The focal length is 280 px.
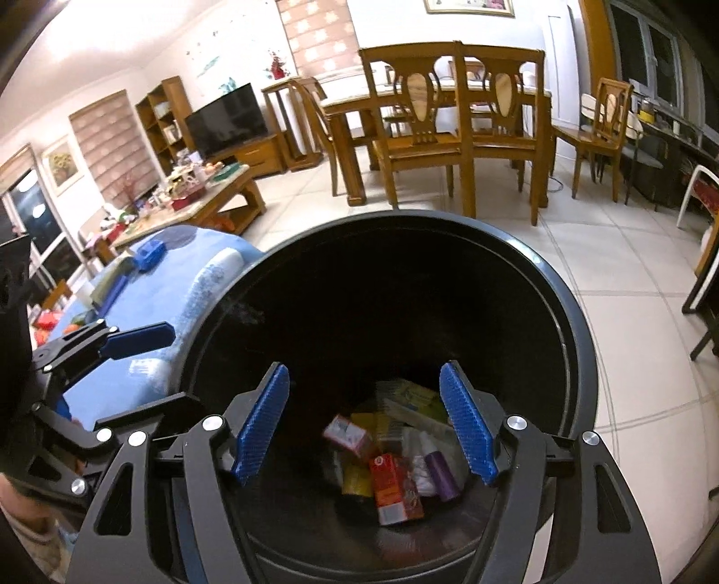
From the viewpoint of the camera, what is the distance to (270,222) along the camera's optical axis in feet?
6.825

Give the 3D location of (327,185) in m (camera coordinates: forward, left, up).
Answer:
(2.340, 0.295, 1.047)

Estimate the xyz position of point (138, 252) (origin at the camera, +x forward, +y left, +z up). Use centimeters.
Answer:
(36.3, 38.5, 8.6)

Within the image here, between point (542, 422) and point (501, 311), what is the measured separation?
10.1 cm

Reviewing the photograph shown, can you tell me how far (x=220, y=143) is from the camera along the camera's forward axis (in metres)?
2.932

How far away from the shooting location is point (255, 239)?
1928mm

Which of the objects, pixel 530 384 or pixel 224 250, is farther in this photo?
pixel 224 250

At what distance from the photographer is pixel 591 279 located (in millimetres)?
1048

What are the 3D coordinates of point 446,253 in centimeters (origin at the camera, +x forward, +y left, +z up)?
(23.8, -7.6, 4.4)

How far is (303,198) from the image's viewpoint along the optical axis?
225.5cm

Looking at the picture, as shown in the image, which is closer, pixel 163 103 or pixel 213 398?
pixel 213 398

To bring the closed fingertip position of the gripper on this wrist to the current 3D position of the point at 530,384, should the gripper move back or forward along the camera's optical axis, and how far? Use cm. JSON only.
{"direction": "forward", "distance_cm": 5.2}

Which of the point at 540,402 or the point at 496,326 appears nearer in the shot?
the point at 540,402

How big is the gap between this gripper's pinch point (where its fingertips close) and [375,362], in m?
0.216

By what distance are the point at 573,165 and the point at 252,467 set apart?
3.236 m

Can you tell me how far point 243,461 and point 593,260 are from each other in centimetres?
170.6

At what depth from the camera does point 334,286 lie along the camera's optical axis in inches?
11.29

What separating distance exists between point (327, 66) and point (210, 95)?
174.1cm

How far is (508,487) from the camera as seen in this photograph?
4.9 centimetres

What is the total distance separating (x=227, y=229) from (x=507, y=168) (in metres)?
2.407

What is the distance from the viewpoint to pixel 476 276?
22.7 centimetres

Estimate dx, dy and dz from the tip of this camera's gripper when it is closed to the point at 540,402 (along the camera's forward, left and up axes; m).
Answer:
(0.033, -0.130, -0.037)

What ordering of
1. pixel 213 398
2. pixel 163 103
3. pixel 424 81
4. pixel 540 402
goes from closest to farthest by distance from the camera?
1. pixel 540 402
2. pixel 213 398
3. pixel 424 81
4. pixel 163 103

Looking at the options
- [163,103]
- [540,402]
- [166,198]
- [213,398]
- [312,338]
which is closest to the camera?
[540,402]

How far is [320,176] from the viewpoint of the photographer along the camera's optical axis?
255.2 centimetres

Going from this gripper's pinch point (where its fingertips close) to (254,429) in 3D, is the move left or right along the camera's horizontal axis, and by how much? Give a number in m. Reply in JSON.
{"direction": "left", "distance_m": 0.034}

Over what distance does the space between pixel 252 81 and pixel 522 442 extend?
407.1cm
